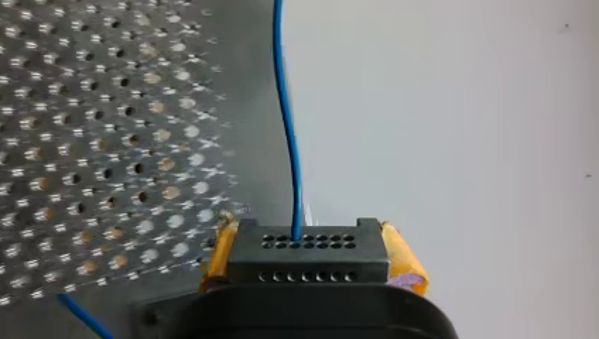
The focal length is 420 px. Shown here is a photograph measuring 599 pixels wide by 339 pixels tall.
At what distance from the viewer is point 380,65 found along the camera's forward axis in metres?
0.33

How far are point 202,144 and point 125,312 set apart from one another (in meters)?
0.12

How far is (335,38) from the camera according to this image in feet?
1.05

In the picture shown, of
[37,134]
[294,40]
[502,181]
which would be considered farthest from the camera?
[502,181]

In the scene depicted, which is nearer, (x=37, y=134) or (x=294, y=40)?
(x=37, y=134)

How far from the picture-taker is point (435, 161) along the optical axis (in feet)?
1.10

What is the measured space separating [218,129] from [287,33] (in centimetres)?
8.8

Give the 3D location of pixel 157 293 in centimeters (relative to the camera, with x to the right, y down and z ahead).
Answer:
(-9.8, 7.6, 29.1)

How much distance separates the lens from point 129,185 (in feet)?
0.95

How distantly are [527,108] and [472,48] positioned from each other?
0.07m

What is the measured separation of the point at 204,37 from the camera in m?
0.30

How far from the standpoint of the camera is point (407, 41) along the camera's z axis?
33.2cm

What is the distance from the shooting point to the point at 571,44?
14.20 inches

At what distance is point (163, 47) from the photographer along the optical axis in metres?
0.29

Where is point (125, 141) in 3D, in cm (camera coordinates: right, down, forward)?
(-12.0, -2.7, 29.0)

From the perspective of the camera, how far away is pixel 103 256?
0.936 ft

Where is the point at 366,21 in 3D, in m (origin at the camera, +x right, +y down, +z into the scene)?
(0.050, -0.122, 0.326)

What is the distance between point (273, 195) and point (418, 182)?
11.7cm

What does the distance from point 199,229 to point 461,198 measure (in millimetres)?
204

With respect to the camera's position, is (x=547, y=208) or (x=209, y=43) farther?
(x=547, y=208)

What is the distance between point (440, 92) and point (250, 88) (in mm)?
149

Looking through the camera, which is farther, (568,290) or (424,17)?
(568,290)

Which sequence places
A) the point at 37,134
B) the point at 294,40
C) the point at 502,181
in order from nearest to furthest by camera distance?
the point at 37,134 → the point at 294,40 → the point at 502,181
